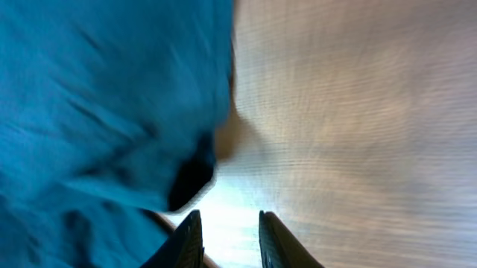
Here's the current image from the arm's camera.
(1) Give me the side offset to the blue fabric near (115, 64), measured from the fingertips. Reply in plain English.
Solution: With respect to the gripper tips, the lateral displacement of the blue fabric near (115, 64) is 0.09 meters left.
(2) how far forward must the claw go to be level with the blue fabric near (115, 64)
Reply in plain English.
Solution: To be level with the blue fabric near (115, 64), the gripper must still advance 0.10 meters.
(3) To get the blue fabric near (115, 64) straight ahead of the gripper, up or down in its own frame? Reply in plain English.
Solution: In the gripper frame, the vertical direction toward the blue fabric near (115, 64) is up.
